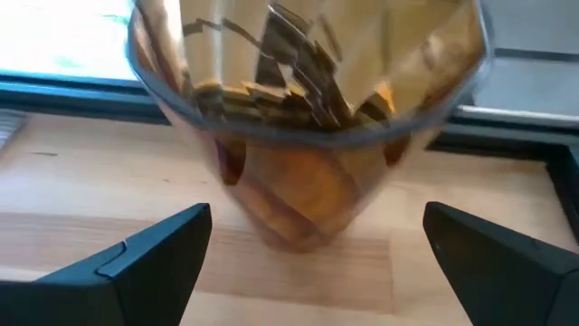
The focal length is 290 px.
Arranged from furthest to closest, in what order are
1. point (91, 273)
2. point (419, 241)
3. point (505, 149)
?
point (505, 149)
point (419, 241)
point (91, 273)

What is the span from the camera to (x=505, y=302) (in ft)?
0.236

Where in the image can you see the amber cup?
(308, 118)

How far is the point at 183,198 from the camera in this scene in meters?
0.171

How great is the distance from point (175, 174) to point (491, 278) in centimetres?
16.4

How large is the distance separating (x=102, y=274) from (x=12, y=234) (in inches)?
6.03

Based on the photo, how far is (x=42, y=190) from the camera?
0.563 ft

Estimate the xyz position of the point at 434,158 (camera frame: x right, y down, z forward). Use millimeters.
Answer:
(92, -4, 191)

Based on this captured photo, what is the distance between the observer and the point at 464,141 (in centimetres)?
18.7

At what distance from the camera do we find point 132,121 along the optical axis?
20.4 centimetres

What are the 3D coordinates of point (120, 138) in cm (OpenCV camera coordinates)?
(-11.6, -1.7, 19.4)

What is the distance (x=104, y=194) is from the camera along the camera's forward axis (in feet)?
0.561

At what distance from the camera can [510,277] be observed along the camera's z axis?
0.070 meters

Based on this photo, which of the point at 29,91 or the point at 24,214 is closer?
the point at 24,214

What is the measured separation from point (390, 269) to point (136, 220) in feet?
0.457

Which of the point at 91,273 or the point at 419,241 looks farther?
the point at 419,241

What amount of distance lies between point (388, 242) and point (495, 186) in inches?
3.21

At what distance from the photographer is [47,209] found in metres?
0.165
